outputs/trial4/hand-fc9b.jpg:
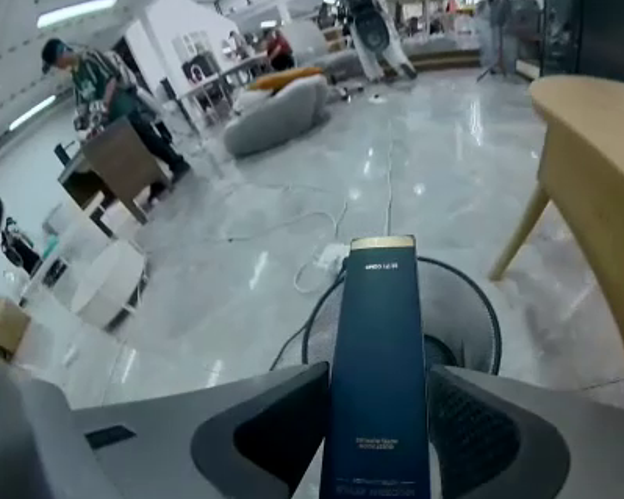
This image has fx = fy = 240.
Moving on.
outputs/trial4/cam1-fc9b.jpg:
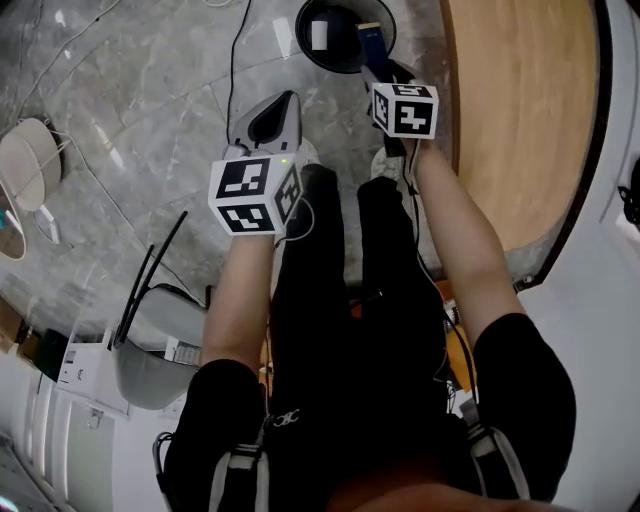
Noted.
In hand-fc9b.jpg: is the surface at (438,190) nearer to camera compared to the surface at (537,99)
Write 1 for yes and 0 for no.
0
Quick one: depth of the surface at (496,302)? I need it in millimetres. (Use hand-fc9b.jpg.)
418 mm
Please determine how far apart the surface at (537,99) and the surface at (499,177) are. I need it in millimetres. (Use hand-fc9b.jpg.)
702 mm
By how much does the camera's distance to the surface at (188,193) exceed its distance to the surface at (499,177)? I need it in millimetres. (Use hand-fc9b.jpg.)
1119 mm
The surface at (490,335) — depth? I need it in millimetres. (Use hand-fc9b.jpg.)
199 mm
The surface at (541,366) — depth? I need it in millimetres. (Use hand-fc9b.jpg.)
290 mm
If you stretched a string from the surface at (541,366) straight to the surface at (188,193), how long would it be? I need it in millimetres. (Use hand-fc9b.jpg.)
2135 mm
